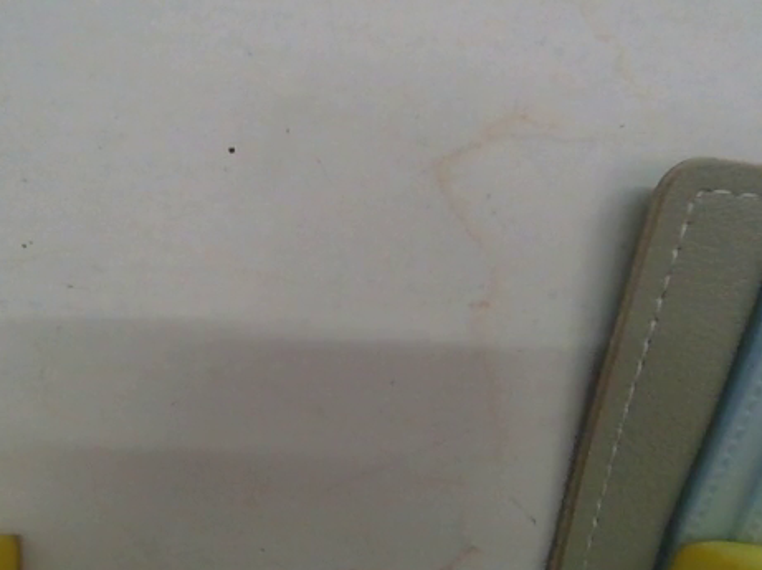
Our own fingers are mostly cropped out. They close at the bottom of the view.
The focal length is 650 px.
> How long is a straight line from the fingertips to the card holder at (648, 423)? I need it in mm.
44
